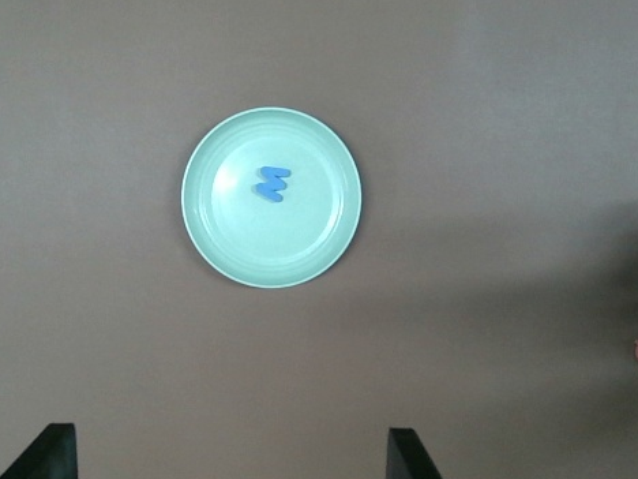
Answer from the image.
Does the pale mint green round plate measure less than 0.1 m from side to side?
A: Yes
B: No
B

